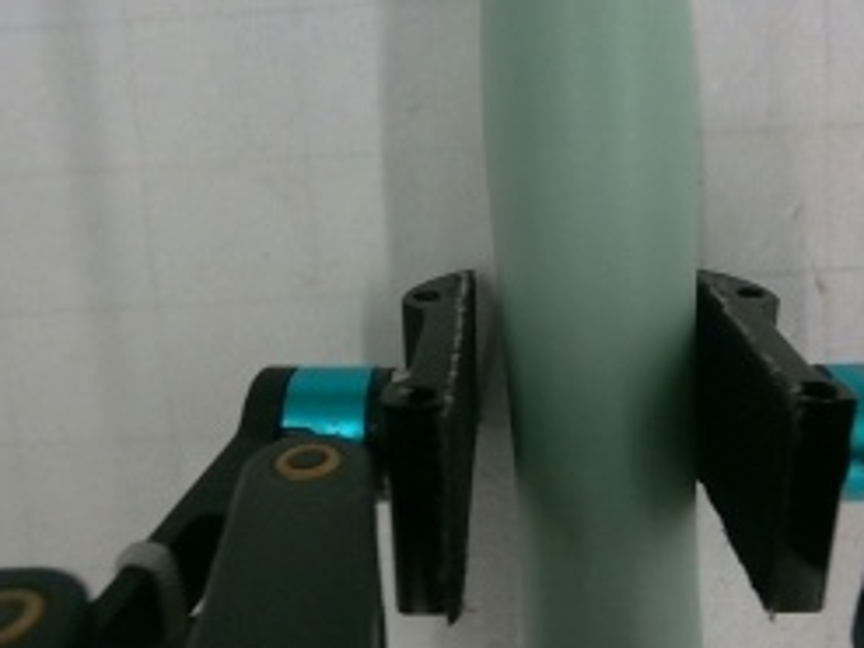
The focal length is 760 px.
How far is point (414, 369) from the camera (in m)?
0.073
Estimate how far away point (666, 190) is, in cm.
7.9
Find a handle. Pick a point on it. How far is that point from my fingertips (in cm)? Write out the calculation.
Where the fingertips would meet: pixel (563, 350), depth ≈ 11.2 cm
Handle: pixel (596, 152), depth ≈ 7.7 cm
Ahead = object depth − fingertip depth = 7.7 − 11.2 = -3.5 cm
Right of the fingertips ≈ 0.1 cm
Down from the fingertips ≈ -2.2 cm
Distance = √(ahead² + right² + down²) = √((-3.5)² + 0.1² + (-2.2)²) = 4.1 cm
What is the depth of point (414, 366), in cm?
7.4
